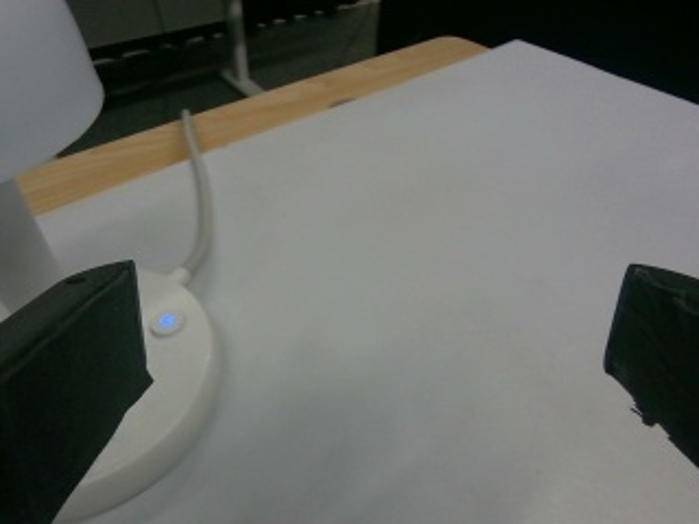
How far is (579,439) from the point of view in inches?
8.73

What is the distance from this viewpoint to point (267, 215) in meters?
0.323

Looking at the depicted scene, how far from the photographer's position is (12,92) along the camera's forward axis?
103 millimetres

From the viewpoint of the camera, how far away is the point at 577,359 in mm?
254

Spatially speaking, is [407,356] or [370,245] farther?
[370,245]

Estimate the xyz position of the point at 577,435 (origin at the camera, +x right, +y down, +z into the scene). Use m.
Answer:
(0.106, 0.081, 0.223)

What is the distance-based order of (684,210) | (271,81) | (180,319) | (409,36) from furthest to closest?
(271,81), (409,36), (684,210), (180,319)

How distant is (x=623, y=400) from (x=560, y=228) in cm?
13.0

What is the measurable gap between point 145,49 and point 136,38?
1.392 ft

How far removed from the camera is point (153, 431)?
18.3cm

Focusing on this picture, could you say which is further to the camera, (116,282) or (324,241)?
(324,241)

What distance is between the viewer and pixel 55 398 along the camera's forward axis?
0.210ft

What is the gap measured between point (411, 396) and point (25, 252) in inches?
6.84

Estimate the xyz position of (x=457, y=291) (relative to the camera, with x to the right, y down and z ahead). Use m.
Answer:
(0.063, 0.017, 0.283)

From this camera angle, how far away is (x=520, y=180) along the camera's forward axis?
0.369 meters

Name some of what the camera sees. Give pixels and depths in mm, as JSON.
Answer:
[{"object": "blue light", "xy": [164, 322], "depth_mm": 217}]

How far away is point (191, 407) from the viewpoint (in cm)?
19.3

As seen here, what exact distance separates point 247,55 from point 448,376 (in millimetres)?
2063
